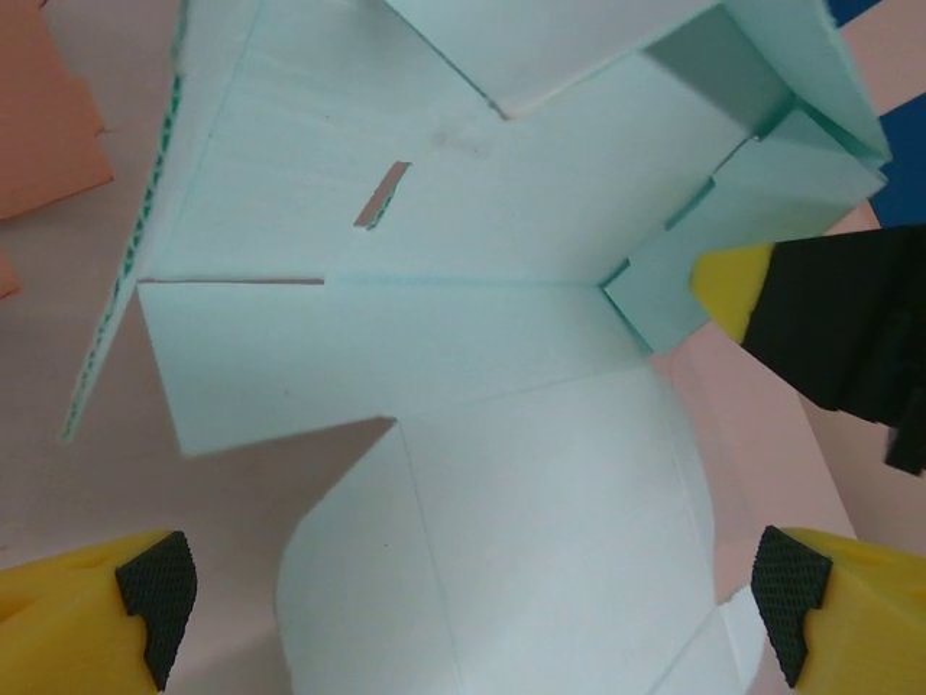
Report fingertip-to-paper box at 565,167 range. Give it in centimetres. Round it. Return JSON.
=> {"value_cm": 11}
